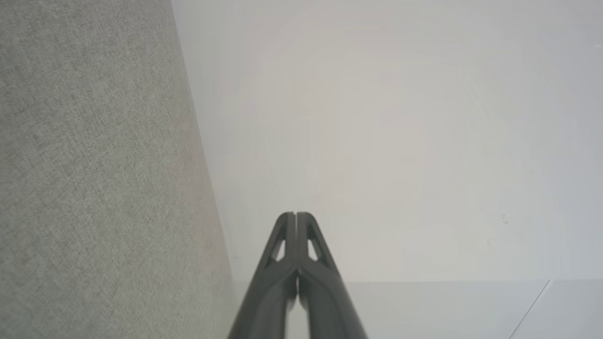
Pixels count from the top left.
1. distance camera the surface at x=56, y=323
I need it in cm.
I'd estimate 14.0 centimetres.
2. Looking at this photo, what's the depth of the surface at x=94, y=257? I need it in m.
Depth: 0.164 metres.
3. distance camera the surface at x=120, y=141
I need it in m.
0.188 metres, roughly.
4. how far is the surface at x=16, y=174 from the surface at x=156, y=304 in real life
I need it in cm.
approx 13.9 centimetres
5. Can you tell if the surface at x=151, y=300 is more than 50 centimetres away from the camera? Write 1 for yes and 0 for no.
0
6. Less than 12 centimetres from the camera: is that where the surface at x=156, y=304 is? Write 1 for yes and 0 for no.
0
